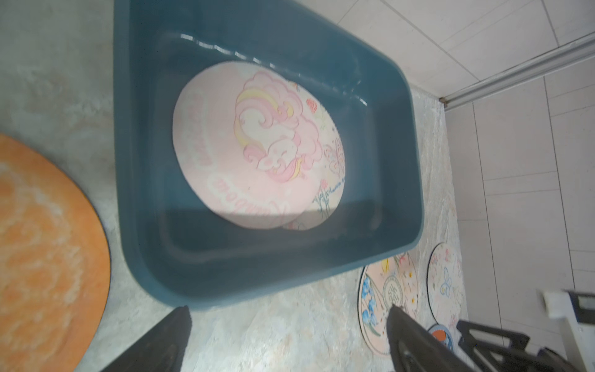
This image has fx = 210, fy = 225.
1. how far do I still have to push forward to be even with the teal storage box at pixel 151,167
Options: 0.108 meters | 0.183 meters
0.108 meters
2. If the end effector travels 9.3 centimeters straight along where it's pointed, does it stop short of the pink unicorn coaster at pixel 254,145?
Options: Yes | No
Yes
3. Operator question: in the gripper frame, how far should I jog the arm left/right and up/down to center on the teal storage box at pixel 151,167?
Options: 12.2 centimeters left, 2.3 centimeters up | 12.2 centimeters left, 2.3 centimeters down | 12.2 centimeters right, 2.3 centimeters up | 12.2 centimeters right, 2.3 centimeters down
12.2 centimeters left, 2.3 centimeters up
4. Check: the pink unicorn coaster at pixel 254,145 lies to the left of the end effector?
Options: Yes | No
Yes
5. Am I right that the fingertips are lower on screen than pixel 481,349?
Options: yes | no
no
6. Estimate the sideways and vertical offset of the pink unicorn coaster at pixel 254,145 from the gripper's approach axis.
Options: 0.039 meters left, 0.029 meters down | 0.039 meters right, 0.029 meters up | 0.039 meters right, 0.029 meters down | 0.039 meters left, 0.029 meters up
0.039 meters left, 0.029 meters up
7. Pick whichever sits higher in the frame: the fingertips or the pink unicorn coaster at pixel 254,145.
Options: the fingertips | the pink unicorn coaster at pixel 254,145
the pink unicorn coaster at pixel 254,145
